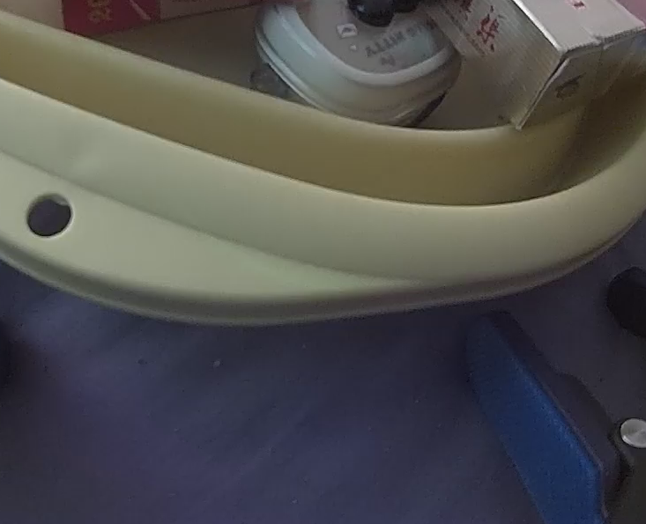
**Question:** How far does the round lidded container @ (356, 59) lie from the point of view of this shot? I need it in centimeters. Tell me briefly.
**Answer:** The camera sees the round lidded container @ (356, 59) at a depth of 9.3 cm.

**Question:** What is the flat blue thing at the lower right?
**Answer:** Probably a gripper finger's pad

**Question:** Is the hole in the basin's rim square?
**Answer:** No, it's round.

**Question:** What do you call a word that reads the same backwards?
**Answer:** A palindrome

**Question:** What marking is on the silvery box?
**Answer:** It has red characters printed on it.

